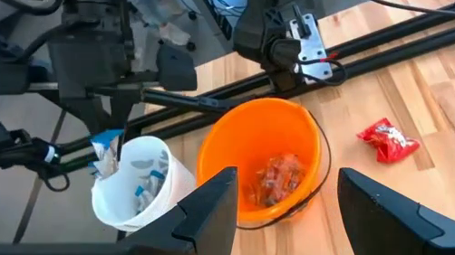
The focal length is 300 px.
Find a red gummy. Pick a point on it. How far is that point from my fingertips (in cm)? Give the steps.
Where the fingertips would meet: pixel (295, 184), depth: about 10.9 cm
Red gummy: pixel (394, 146), depth: about 42.4 cm
Ahead = object depth - fingertip depth = 42.4 - 10.9 = 31.5 cm
Right of the fingertips: about 17.4 cm
Down from the fingertips: about -0.1 cm
Straight-line distance = sqrt(ahead^2 + right^2 + down^2) = sqrt(31.5^2 + 17.4^2 + (-0.1)^2) = 36.0 cm
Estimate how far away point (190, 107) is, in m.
0.56
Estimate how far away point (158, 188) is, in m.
0.53
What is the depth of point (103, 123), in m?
0.30
